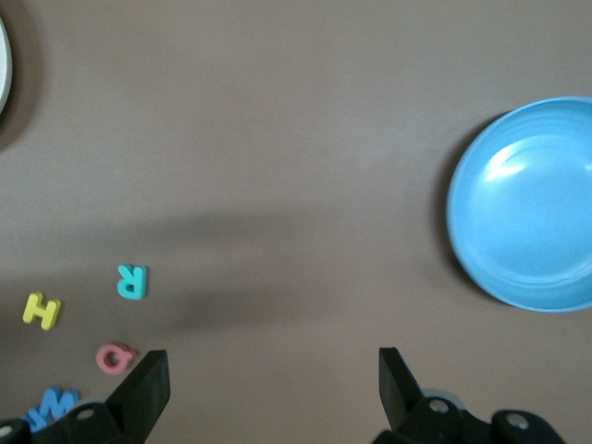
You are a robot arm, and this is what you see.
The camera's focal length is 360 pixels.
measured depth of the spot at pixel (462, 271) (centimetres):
36
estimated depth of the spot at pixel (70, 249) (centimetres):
37
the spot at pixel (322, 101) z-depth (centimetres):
35
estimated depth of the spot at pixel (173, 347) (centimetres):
38
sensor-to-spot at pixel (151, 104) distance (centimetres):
35
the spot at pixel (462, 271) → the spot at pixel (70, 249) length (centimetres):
41
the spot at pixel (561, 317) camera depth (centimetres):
36
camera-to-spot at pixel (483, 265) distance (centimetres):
35
